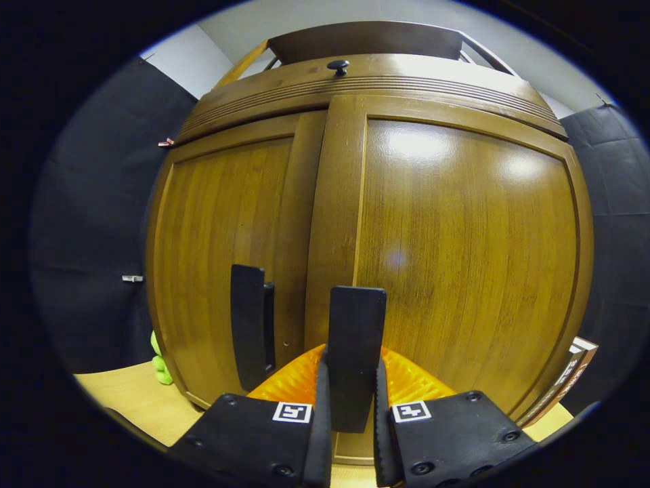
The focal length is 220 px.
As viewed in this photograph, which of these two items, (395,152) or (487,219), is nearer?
(487,219)

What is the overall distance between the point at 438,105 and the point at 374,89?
3.02 inches

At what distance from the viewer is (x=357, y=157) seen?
15.5 cm

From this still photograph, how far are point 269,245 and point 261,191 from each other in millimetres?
60

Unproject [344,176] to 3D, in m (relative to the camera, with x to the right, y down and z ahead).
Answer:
(0.014, -0.058, 0.158)

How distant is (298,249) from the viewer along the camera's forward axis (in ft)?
0.59

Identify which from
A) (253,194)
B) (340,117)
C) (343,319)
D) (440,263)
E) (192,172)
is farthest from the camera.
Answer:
(192,172)

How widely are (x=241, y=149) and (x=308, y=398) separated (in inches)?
10.18

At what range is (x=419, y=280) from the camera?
0.474 feet

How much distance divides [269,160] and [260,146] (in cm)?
2.8

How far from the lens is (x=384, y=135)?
0.502 ft

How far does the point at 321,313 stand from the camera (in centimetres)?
15.4

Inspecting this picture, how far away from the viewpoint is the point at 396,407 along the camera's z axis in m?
0.06

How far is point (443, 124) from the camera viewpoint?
138mm

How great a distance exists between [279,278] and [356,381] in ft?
0.38

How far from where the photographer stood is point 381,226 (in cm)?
15.3

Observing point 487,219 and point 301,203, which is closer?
point 487,219

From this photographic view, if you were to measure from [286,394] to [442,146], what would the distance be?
21.2 centimetres

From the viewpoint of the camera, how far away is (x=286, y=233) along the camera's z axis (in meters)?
0.19

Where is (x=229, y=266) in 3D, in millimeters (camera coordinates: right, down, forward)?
(-99, 26, 207)

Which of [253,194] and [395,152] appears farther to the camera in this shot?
[253,194]

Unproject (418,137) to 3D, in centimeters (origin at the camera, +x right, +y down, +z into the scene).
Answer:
(7.3, -9.9, 14.6)

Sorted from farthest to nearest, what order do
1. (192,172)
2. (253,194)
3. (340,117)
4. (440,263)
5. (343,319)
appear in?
(192,172) > (253,194) > (340,117) > (440,263) > (343,319)
